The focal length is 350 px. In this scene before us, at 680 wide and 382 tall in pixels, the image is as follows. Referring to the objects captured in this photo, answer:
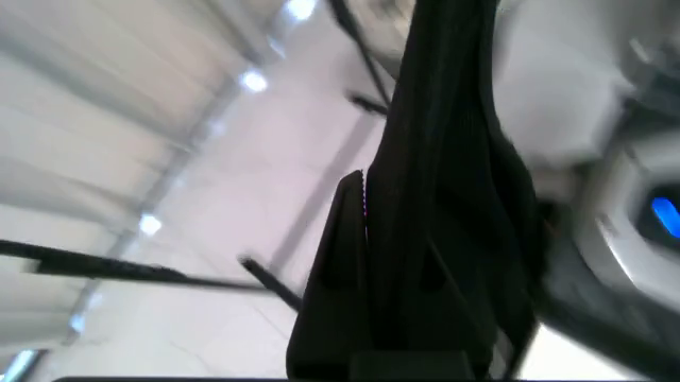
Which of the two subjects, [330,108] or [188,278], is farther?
[330,108]

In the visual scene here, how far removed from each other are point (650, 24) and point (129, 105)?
5.671 feet

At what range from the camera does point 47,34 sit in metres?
1.021

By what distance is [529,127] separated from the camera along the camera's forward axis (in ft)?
3.417

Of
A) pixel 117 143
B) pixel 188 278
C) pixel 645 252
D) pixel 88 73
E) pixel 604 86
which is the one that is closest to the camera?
pixel 645 252

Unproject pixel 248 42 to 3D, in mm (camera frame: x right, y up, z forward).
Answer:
(-379, 630, 1458)

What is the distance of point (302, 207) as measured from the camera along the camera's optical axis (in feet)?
4.091

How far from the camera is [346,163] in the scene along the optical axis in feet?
4.061

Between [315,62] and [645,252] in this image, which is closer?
[645,252]

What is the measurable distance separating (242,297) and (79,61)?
0.952 metres

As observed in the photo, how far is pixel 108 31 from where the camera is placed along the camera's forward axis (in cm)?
114.4

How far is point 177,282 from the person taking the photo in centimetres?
74.3

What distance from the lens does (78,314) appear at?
1.462 meters

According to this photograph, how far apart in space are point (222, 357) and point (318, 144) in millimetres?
823

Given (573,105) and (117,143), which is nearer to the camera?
(573,105)

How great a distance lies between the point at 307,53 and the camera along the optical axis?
1483 millimetres

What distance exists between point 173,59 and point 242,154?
1.480 feet

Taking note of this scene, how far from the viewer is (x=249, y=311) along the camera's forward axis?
119.3 centimetres

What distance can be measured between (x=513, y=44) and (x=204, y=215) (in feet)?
4.278

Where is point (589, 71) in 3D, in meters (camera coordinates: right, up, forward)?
(0.760, 0.363, 1.033)

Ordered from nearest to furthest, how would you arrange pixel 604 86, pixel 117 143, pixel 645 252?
1. pixel 645 252
2. pixel 604 86
3. pixel 117 143

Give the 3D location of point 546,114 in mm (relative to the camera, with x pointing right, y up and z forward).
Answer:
(631, 234, 1036)

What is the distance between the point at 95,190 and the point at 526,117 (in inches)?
61.67
